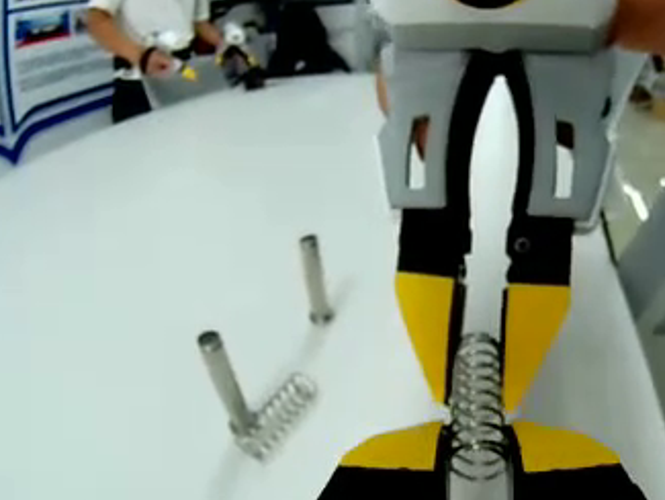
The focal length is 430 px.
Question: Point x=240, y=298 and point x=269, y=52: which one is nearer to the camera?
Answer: Point x=240, y=298

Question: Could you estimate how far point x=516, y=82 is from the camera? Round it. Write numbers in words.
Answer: Thirteen centimetres

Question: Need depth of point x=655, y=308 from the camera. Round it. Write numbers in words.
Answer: Twenty-four centimetres

